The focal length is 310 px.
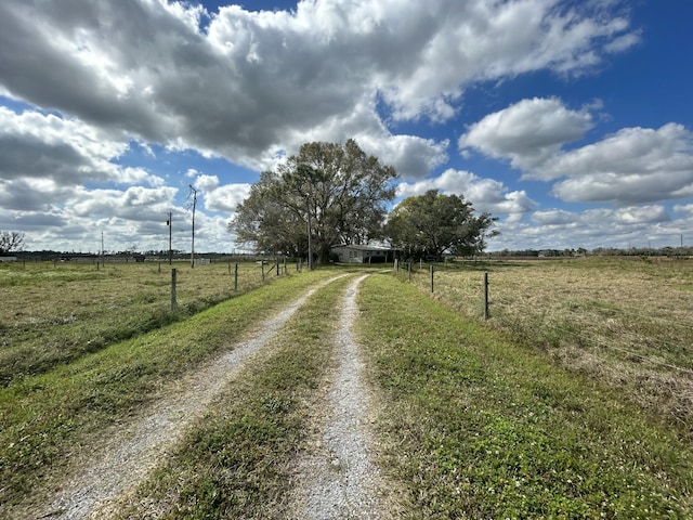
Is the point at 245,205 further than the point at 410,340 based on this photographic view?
Yes

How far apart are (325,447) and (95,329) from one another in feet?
26.8

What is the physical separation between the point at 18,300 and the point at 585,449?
19.3 metres

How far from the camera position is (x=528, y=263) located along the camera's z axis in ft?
180

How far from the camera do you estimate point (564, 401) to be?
15.9ft

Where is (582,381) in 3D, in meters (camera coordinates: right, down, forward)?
(4.41, 2.28, 5.76)

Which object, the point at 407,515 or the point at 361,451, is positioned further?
the point at 361,451

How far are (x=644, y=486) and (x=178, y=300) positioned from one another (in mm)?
14164

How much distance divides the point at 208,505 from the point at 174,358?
14.2ft

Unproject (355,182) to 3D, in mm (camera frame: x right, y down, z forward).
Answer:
(1313, -11046, 43875)

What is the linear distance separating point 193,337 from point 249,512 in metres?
5.86

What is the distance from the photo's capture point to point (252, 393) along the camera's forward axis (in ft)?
16.1

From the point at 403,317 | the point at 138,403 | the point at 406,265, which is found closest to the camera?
the point at 138,403

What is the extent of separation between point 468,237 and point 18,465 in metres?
52.9

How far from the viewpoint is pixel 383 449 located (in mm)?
3609

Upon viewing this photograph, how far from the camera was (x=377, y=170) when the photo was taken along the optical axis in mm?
44156

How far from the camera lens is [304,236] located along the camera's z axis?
1789 inches

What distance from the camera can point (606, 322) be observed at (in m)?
9.05

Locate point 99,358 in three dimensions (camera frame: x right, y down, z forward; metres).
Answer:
(-5.39, 2.13, 6.70)

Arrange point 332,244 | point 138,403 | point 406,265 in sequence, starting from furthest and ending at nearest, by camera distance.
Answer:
point 332,244 > point 406,265 > point 138,403

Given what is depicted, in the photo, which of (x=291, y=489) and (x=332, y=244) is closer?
(x=291, y=489)

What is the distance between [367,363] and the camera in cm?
630

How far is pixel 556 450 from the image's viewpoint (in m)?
3.58
